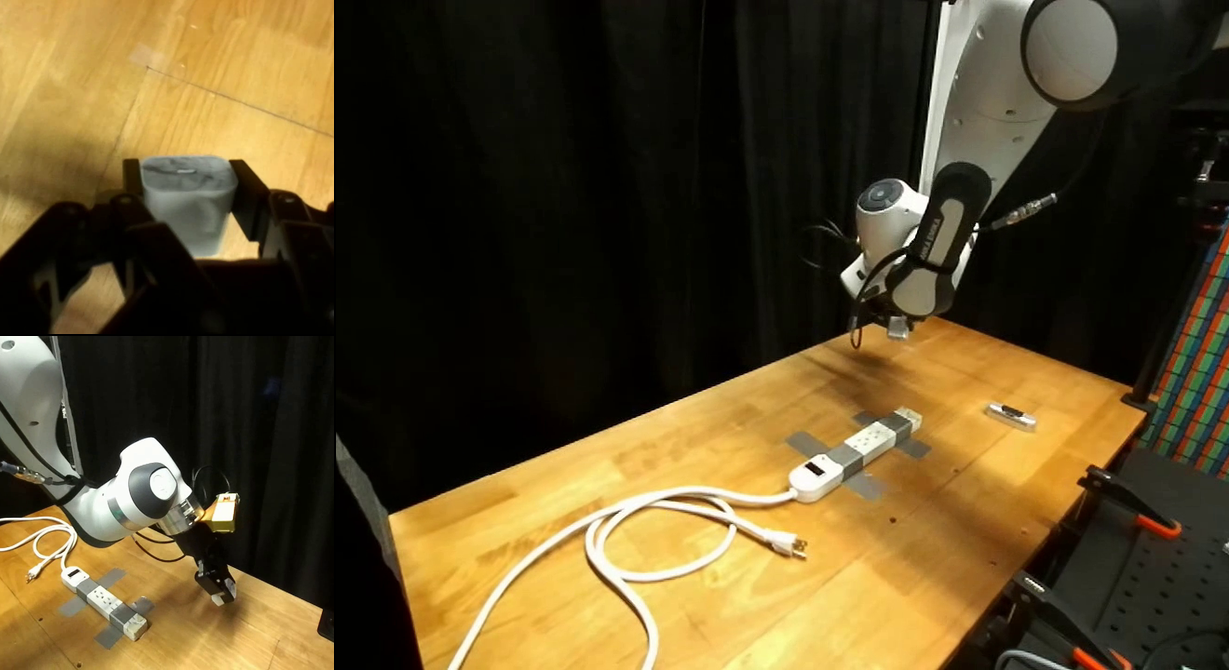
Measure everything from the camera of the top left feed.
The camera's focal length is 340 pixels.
Range to the point at <110, 279>, in cm?
Answer: 24.0 cm.
Depth of the charging adapter at <189, 210> from the viewer, in cm?
Answer: 14.8 cm.
Given the point at <276, 259> and the point at <239, 35>, return the one closer to the camera.
Answer: The point at <276, 259>.
Range to the point at <274, 136>, in cm?
Answer: 30.0 cm.
Estimate the camera's range to the point at <164, 33>. I need it in cm.
Answer: 31.7 cm.
